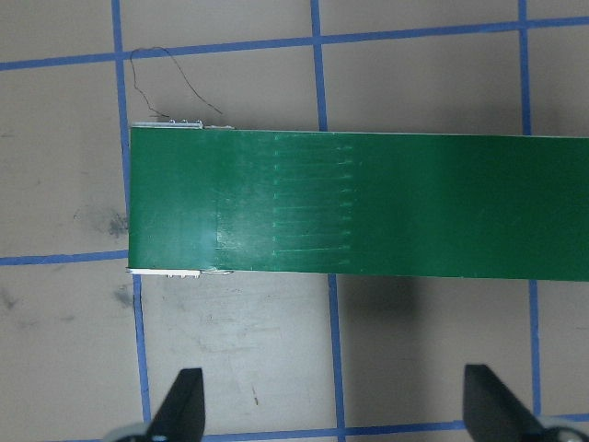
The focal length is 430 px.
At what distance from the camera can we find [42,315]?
1.759ft

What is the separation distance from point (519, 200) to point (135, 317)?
0.467 m

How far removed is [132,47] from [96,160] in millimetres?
147

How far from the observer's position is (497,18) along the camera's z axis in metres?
0.509

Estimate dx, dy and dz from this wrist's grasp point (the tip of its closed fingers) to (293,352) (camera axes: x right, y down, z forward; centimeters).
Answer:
(-1.9, 10.5, 36.8)

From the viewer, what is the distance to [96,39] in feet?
1.717

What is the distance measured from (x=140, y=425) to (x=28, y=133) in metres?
0.391

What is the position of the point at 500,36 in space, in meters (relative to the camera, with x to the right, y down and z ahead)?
(0.242, -0.221, 0.509)

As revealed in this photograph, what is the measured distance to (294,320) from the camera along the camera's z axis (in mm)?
527

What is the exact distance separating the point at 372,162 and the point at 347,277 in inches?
5.95

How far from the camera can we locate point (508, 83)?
0.510 m

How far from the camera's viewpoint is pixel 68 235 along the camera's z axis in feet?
1.745

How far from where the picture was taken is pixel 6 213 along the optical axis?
0.533 m

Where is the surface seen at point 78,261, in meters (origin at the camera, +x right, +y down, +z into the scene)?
(-0.275, 0.051, 0.532)

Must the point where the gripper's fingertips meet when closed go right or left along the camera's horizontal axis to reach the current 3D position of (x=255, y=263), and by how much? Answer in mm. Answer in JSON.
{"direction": "left", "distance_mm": 58}

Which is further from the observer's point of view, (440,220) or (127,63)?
(127,63)

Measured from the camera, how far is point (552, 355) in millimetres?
519

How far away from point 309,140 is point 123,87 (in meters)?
0.251

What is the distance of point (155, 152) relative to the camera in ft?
1.495

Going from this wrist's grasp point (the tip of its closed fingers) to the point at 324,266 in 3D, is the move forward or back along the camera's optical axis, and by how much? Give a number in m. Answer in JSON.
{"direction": "forward", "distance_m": 0.292}

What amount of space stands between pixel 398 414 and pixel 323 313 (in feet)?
0.515

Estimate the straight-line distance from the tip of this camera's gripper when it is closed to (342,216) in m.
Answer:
0.301

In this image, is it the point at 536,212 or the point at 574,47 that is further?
the point at 574,47

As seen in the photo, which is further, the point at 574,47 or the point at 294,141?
the point at 574,47

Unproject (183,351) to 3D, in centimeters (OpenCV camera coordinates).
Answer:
(-14.4, 16.4, 53.2)
